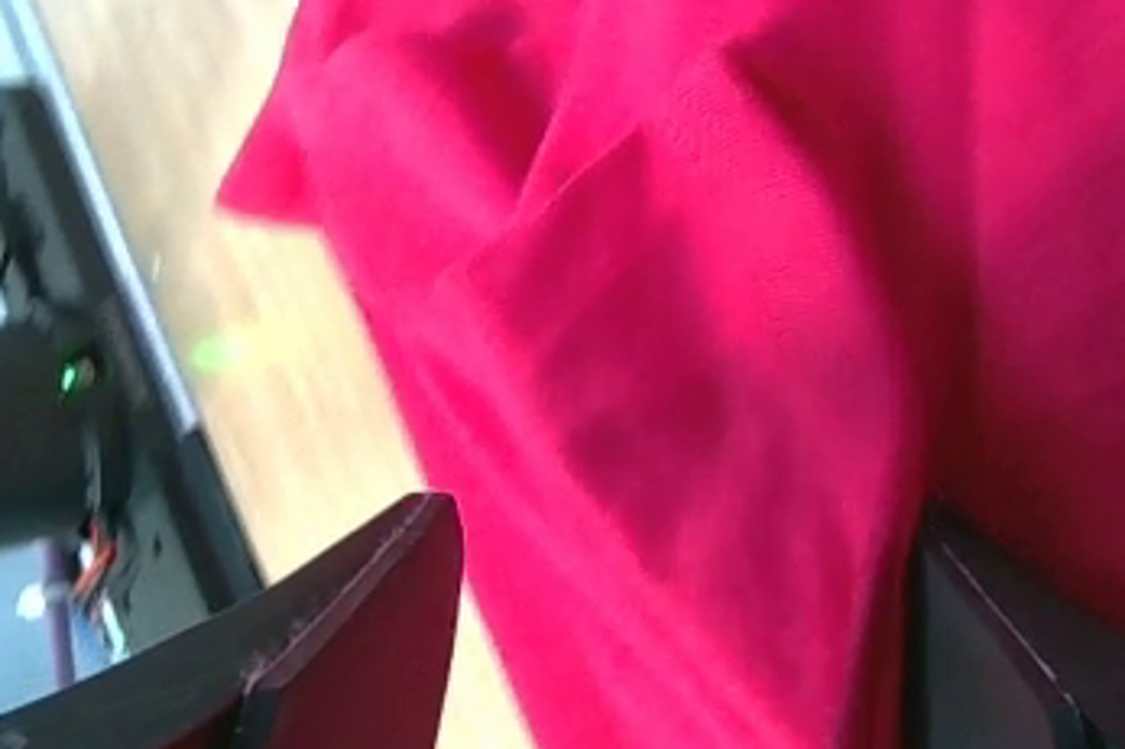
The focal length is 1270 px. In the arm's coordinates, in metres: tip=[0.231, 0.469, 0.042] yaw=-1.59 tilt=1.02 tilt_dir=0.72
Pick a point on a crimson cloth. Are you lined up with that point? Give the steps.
Crimson cloth: pixel (1087, 63)
Going straight down, the gripper lands at: (678, 518)
Gap right in the picture ≈ 0.040 m
Gap up in the picture ≈ 0.052 m
Picture right, in the arm's axes = (cos(yaw), sin(yaw)) = (cos(-1.59), sin(-1.59)) = (-0.019, -1.000)
Picture up, in the arm's axes = (-sin(yaw), cos(yaw)) = (1.000, -0.019)
Move = gap right * picture right + gap up * picture up = 0.040 * (-0.019, -1.000) + 0.052 * (1.000, -0.019) = (0.051, -0.041) m
Target = tip + move = (0.231, 0.469) + (0.051, -0.041) = (0.282, 0.428) m
Length of the move = sqrt(0.051^2 + (-0.041)^2) = 0.065 m
Lined up (within 0.02 m)? 0.065 >= 0.02, so no
